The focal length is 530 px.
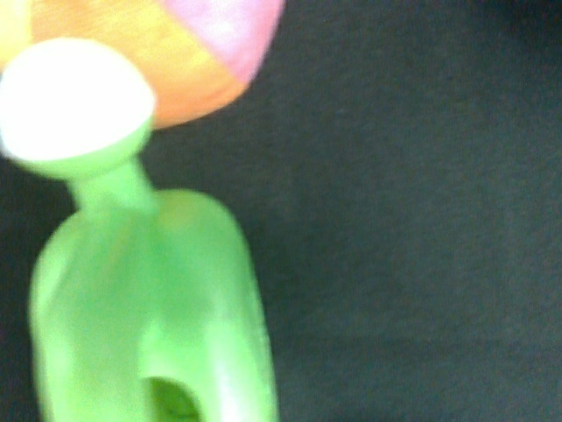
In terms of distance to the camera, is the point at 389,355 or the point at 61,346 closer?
the point at 61,346

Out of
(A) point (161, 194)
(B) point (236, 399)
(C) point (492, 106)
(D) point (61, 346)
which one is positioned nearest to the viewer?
(D) point (61, 346)

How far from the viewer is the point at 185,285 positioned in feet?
0.461

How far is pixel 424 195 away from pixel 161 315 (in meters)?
0.129

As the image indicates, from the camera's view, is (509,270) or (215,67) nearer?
(215,67)

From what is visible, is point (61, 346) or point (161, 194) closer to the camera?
point (61, 346)

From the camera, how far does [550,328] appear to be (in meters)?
0.223

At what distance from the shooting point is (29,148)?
122 millimetres

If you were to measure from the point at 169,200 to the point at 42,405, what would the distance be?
0.415 feet

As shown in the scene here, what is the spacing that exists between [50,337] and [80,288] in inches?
0.44

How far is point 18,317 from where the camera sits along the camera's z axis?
22.4 cm

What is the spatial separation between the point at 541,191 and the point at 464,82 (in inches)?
2.16

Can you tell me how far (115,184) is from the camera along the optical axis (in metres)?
0.138

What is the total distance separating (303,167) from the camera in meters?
0.223

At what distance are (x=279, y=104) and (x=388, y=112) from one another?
0.046 m

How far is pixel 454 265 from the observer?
0.732ft

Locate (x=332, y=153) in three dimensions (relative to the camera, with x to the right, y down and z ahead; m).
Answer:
(0.021, -0.024, 0.223)

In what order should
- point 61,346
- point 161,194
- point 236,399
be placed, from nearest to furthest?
point 61,346
point 236,399
point 161,194

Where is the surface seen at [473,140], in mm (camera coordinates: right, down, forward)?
(79, -30, 223)

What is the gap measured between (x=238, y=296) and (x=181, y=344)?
0.022m

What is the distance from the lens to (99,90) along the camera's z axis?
125 mm

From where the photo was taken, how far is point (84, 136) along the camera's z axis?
123 mm

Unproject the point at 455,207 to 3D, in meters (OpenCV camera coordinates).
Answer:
(0.072, -0.002, 0.223)
